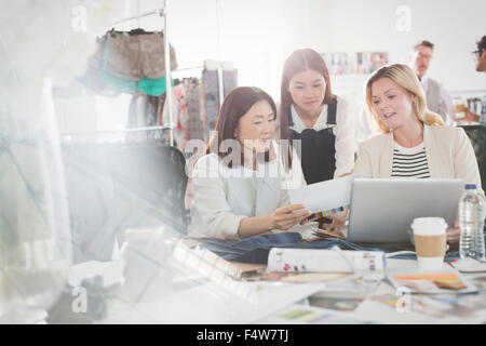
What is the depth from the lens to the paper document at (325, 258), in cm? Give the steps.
Edge pixels: (267, 260), (384, 260)
Actual size across the line of sight ≈ 26.1 cm
Apparent size = 384 - 267 = 117 px
Focal length ≈ 460 px
Depth = focal length · actual size / apparent size = 460 · 26.1 / 117 = 102.6 cm
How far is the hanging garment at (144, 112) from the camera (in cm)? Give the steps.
Edge pixels: (141, 94), (141, 127)
Actual size across the line of sight ≈ 23.7 cm
Apparent size = 127 - 94 = 33 px
Depth = focal length · actual size / apparent size = 460 · 23.7 / 33 = 330.4 cm
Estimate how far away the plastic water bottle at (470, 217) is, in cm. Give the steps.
Edge pixels: (473, 184), (472, 259)
Actual size across the line of sight ≈ 18.9 cm
Apparent size = √((473 - 472)² + (259 - 184)²) = 75 px
Depth = focal length · actual size / apparent size = 460 · 18.9 / 75 = 115.9 cm
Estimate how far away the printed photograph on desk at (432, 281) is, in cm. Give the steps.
Edge pixels: (390, 283), (469, 282)
Actual size across the line of sight ≈ 15.8 cm
Apparent size = √((469 - 390)² + (283 - 282)²) = 79 px
Depth = focal length · actual size / apparent size = 460 · 15.8 / 79 = 92.0 cm
